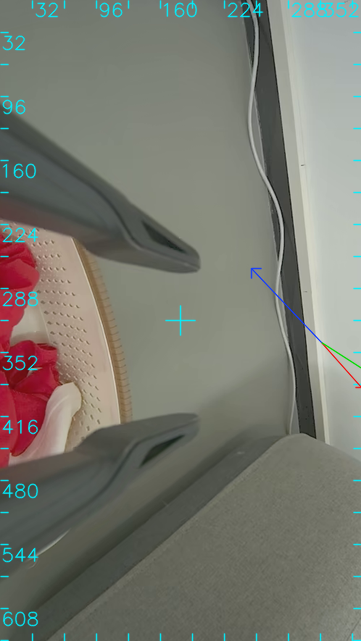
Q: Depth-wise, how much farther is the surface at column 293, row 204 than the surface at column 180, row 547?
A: 15.2 cm
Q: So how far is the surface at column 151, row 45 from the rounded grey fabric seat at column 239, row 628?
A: 63.6 cm
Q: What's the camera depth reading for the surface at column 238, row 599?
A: 35.5 cm
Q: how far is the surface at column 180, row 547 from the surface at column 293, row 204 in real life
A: 52.6 cm
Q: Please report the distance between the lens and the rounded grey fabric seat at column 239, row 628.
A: 33.3 cm
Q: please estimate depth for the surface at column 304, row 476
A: 46.9 cm
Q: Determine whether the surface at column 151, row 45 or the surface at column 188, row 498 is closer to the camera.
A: The surface at column 151, row 45
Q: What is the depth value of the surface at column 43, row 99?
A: 37.1 cm
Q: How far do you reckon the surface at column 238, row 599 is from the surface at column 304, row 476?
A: 17.6 cm
